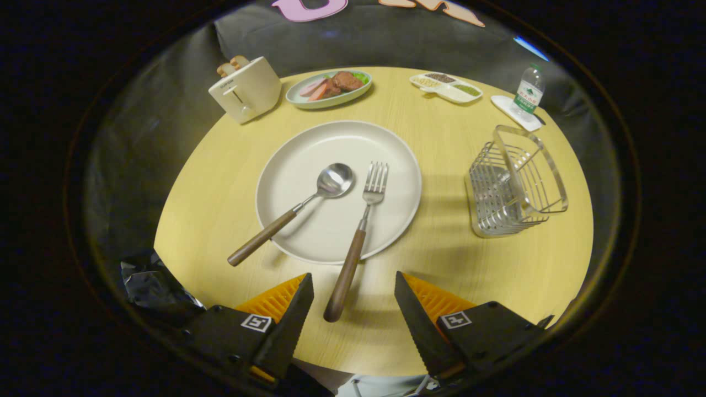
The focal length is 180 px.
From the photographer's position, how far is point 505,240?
0.168m

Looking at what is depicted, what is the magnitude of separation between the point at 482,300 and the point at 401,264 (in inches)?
4.65

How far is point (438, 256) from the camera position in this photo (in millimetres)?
179

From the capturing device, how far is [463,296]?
0.153m

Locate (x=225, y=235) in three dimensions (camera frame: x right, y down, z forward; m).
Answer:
(-0.214, 0.056, 0.234)

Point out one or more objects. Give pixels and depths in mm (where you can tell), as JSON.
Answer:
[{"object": "spoon", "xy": [300, 206], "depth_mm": 202}, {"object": "white coaster", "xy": [504, 104]}, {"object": "cream toaster", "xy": [245, 91], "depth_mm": 260}, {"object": "white plate", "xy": [298, 154], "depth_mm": 256}, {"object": "plastic water bottle", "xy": [529, 89]}, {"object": "round wooden tabletop", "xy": [474, 265], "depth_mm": 166}]

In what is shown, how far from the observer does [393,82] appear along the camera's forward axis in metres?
0.345

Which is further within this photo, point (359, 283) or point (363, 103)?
point (363, 103)

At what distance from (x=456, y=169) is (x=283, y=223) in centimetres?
23.6

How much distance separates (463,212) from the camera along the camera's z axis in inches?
7.68

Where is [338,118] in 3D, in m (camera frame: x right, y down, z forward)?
(-0.034, -0.185, 0.299)

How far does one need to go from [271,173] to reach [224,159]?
204mm

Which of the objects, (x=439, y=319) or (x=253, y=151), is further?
(x=253, y=151)

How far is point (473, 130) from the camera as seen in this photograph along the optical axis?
24.5 cm

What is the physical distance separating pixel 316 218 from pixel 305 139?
0.465 ft

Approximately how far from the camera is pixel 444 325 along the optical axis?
6.0 centimetres

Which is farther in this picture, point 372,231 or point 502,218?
point 372,231

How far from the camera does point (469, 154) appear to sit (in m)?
0.227
